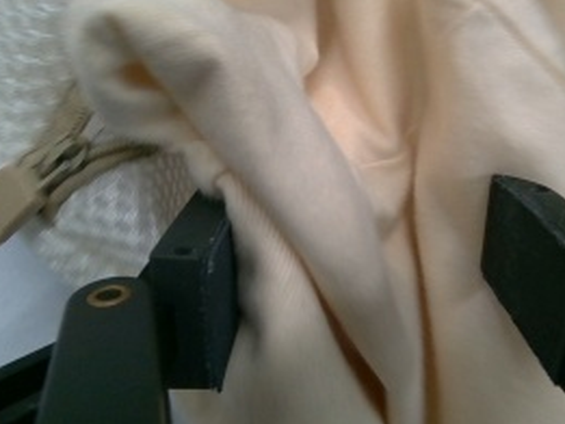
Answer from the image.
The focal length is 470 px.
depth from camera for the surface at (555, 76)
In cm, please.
Depth: 9.5cm.
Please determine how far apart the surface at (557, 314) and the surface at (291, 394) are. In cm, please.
Looks like 4.7cm.
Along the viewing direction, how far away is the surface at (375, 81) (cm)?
Maybe 10.5cm.
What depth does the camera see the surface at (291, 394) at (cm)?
Roughly 8.5cm.
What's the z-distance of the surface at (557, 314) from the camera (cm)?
Roughly 6.9cm.
